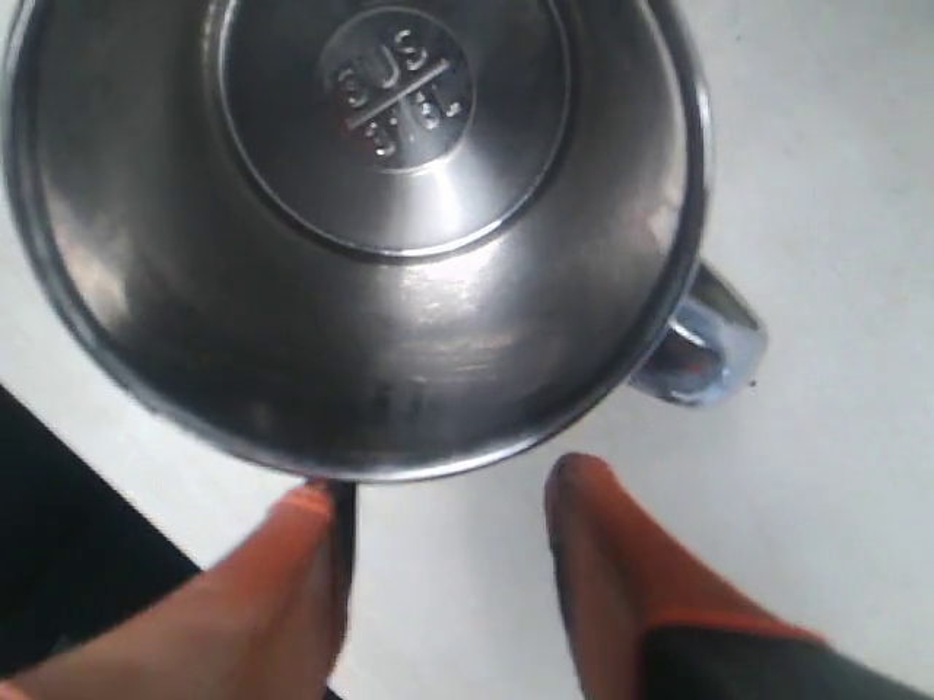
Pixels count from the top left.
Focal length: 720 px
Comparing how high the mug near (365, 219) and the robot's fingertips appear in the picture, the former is higher.
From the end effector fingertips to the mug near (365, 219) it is 7.4cm.
